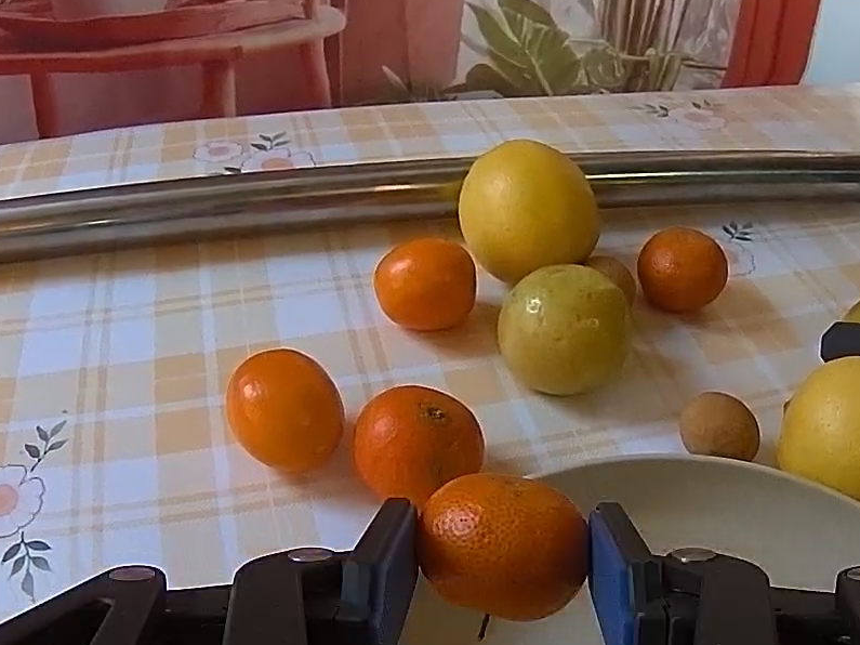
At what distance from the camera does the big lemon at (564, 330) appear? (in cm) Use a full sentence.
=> From the lens, the big lemon at (564, 330) is about 27.4 cm away.
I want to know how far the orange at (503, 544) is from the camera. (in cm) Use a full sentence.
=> The camera sees the orange at (503, 544) at a depth of 13.5 cm.
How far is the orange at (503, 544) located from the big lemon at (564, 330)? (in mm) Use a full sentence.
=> A straight line from the orange at (503, 544) to the big lemon at (564, 330) would be 145 mm long.
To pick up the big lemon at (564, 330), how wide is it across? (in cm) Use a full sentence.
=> The width of the big lemon at (564, 330) is 4.6 cm.
